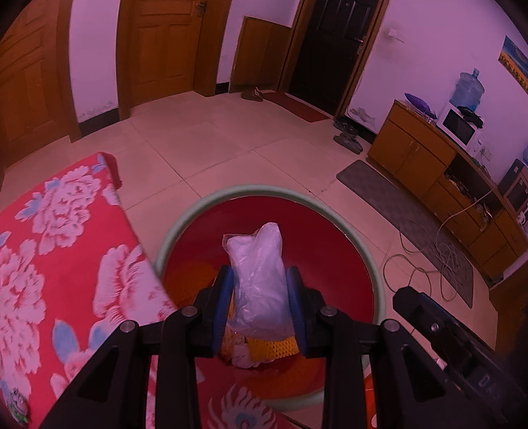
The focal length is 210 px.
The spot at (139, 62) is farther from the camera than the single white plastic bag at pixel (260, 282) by 109.8 centimetres.
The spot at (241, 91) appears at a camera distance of 205.7 centimetres.
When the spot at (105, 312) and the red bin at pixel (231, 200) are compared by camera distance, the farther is the red bin at pixel (231, 200).
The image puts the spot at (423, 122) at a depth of 104.2 centimetres.
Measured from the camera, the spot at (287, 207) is 26.7 centimetres away.
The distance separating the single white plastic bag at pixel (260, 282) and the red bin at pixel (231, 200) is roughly 15.4 centimetres.
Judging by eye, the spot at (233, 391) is 10.9 centimetres from the camera.
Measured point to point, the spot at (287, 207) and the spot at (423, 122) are 145.9 centimetres apart.
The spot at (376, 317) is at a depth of 17.4 centimetres.
